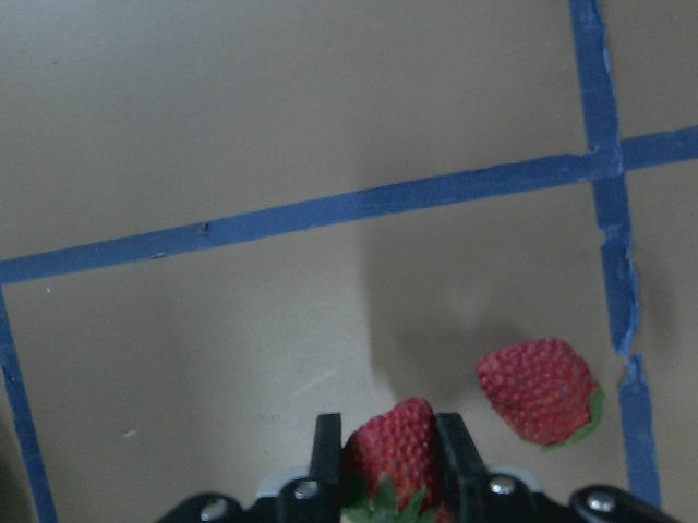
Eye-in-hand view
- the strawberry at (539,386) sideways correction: 4 centimetres right
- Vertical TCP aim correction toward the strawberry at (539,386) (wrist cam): Up
